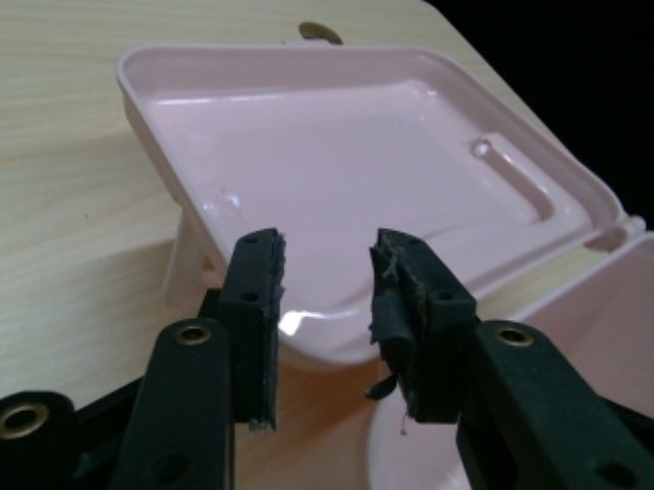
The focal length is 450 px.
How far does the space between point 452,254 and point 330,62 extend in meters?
0.132

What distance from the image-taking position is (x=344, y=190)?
0.214 meters

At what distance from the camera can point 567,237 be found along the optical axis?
0.716 feet

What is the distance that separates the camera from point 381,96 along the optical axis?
0.283 m

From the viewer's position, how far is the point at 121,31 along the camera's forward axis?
0.334 meters

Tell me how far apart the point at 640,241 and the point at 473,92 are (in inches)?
5.09

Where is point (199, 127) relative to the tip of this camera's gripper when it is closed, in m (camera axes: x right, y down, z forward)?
(-0.059, -0.061, 0.085)

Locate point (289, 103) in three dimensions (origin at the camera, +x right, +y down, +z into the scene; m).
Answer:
(-0.021, -0.077, 0.239)

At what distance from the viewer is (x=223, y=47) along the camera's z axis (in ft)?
0.665

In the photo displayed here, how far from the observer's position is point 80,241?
229 millimetres

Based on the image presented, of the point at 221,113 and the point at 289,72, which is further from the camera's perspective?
the point at 289,72

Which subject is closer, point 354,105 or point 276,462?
point 276,462

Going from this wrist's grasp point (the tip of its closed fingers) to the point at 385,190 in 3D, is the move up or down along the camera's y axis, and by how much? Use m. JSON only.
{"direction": "up", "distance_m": 0.035}

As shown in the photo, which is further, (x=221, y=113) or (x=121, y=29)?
(x=121, y=29)

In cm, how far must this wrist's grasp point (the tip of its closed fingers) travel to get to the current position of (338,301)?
5.3

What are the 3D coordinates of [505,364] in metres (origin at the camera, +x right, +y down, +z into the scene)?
(0.025, 0.017, 0.066)

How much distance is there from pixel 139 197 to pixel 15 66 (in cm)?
12.7

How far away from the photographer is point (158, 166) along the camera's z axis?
6.19 inches

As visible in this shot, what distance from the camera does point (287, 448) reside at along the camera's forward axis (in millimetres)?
210

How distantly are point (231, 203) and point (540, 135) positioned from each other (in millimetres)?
186

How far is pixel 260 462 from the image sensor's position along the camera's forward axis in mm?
204

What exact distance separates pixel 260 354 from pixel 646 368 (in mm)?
255

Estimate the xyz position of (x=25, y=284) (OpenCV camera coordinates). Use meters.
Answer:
(-0.148, 0.020, 0.205)

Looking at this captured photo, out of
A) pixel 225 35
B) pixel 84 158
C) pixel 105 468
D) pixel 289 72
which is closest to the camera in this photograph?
pixel 105 468

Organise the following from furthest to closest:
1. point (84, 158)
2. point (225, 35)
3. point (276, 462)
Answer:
point (225, 35), point (84, 158), point (276, 462)

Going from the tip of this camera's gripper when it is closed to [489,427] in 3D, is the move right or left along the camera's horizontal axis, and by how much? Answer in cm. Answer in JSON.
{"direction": "right", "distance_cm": 2.6}

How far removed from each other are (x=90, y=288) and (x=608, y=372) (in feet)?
0.947
